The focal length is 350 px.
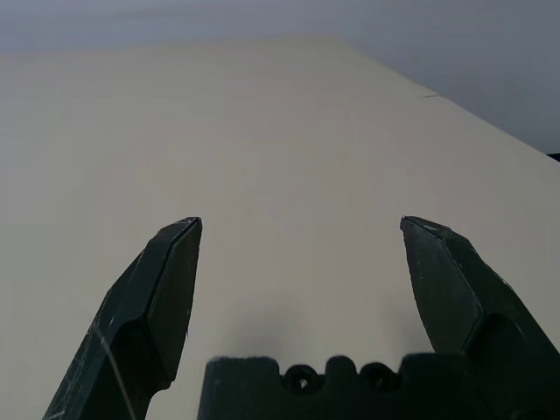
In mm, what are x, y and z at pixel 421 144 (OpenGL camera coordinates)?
(145, 65, -340)

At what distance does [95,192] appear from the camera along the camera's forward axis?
291mm

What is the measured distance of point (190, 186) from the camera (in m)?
0.29

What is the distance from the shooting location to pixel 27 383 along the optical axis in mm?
153

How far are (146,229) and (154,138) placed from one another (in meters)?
0.17

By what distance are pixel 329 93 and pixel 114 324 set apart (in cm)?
47.4

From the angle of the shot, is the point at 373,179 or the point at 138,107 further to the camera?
the point at 138,107

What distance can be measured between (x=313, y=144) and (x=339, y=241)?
0.512 feet

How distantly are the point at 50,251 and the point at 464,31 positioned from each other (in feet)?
3.31

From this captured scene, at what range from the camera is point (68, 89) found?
1.863ft

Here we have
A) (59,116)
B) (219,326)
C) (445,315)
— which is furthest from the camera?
(59,116)

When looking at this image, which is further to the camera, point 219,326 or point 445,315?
point 219,326

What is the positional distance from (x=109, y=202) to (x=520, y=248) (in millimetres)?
293

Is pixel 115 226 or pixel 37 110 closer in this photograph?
pixel 115 226

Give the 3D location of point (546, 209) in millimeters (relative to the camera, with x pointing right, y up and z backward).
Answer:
(193, 1, -243)

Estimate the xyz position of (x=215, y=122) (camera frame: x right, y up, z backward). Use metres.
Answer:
(-0.071, 0.106, -0.418)

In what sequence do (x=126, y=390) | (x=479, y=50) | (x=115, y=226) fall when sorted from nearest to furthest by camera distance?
(x=126, y=390) → (x=115, y=226) → (x=479, y=50)

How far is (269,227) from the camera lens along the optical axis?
0.783ft

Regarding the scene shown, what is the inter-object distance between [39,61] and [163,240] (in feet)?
2.70

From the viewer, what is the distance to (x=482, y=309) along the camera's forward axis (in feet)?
0.25

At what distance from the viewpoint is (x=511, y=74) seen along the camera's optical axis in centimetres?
96.3

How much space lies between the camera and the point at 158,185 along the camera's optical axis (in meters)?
0.30

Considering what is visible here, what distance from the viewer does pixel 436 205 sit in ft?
0.83
